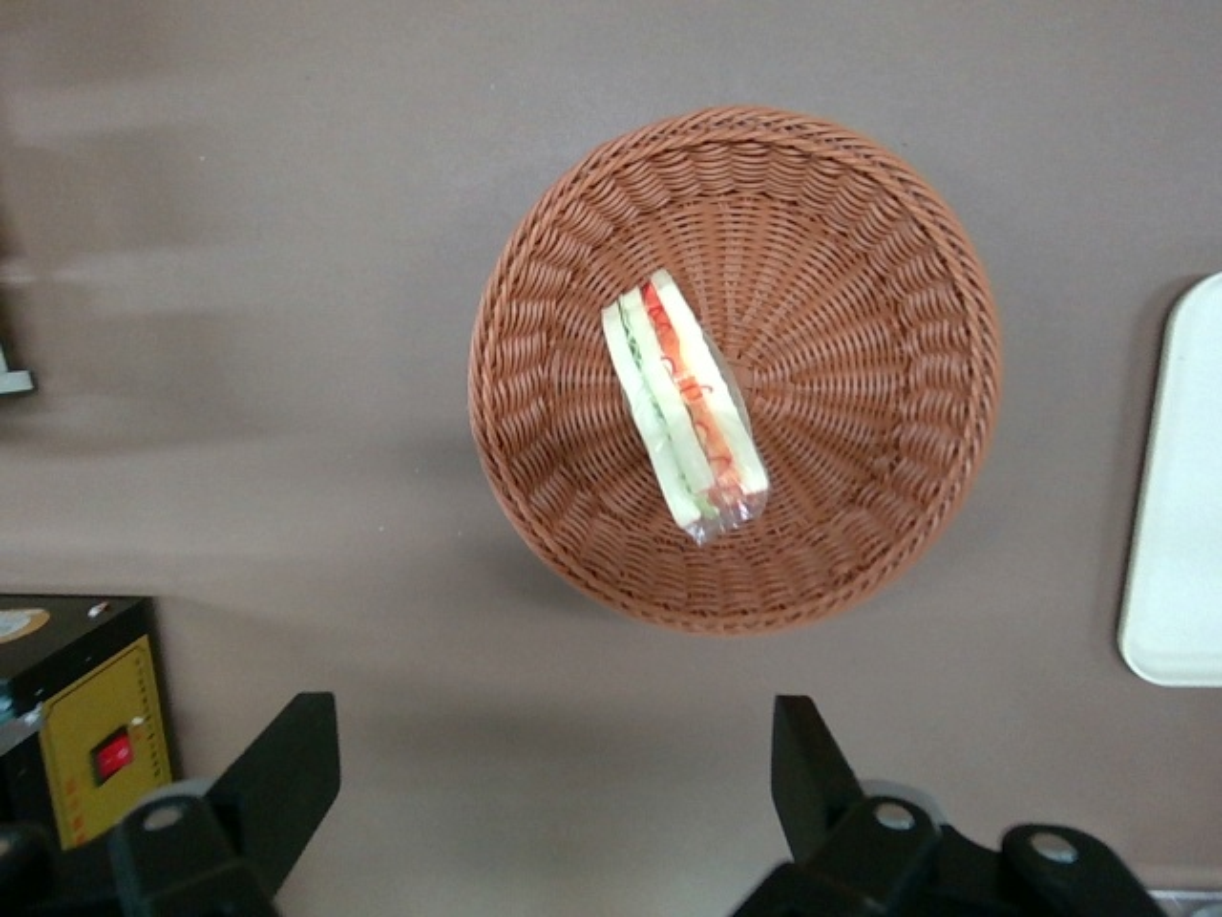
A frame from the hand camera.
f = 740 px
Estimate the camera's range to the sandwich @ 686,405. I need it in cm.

That's 37.5 centimetres.

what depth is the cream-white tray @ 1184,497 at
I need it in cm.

About 46.6 centimetres from the camera.

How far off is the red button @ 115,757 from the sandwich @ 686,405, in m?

Just about 0.439 metres.

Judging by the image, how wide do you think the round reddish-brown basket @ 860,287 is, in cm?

It's about 28.9 centimetres across.

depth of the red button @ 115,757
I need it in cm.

The depth is 48.3 centimetres.

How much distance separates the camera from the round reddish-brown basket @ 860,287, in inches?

Depth: 17.1 inches.

